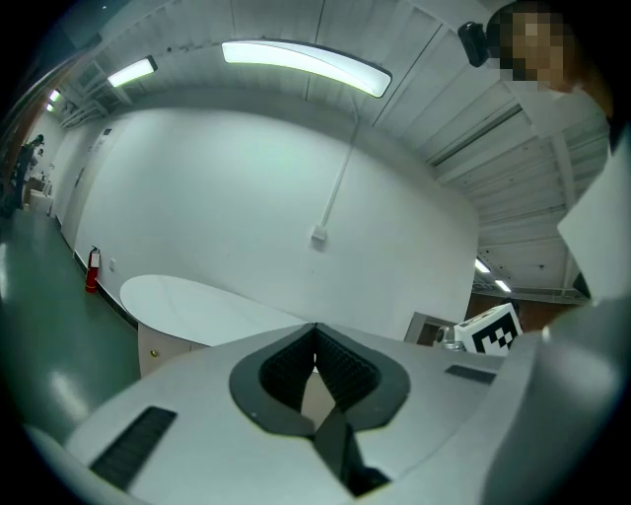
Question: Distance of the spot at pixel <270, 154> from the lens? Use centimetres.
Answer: Roughly 101.4 centimetres

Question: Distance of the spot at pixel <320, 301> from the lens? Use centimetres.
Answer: Roughly 100.2 centimetres

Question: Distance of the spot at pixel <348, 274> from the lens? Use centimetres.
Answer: Roughly 104.9 centimetres

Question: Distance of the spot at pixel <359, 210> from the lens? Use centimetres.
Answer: Roughly 109.7 centimetres

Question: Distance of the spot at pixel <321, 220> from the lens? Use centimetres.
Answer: Roughly 104.2 centimetres

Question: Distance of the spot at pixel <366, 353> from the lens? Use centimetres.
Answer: Roughly 6.7 centimetres

